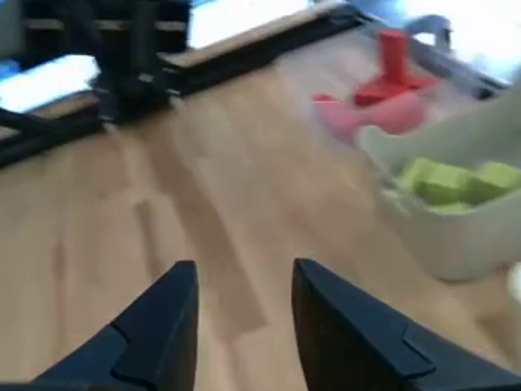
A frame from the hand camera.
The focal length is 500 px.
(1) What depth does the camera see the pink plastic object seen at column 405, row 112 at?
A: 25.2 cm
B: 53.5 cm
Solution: B: 53.5 cm
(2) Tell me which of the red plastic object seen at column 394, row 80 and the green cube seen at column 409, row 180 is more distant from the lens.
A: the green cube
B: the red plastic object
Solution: B: the red plastic object
